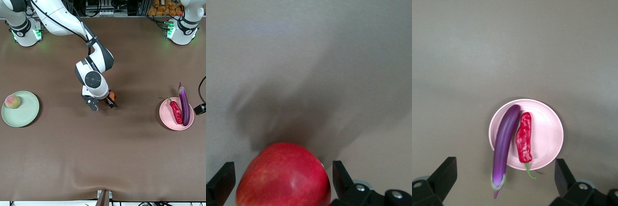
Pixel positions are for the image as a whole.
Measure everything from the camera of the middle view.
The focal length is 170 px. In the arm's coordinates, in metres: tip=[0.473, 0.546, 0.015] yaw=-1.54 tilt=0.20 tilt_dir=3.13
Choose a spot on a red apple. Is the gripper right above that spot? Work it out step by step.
Red apple: at (283, 177)
Going straight down, the gripper lands at: (284, 157)
Error right in the picture ≈ 0.004 m
Error up in the picture ≈ 0.025 m (as if seen from straight overhead; perspective puts the point's pixel below the landing spot)
Picture right, in the arm's axes = (cos(yaw), sin(yaw)) = (cos(-1.54), sin(-1.54)) = (0.031, -1.000)
Picture up, in the arm's axes = (-sin(yaw), cos(yaw)) = (1.000, 0.031)
Move = error right · picture right + error up · picture up = 0.004 · (0.031, -1.000) + 0.025 · (1.000, 0.031) = (0.025, -0.003) m
New position = tip + move = (0.473, 0.546) + (0.025, -0.003) = (0.498, 0.543) m
Distance to move = √(0.025² + (-0.003)²) = 0.025 m
Lined up (within 0.02 m)? 0.025 ≥ 0.02, so no
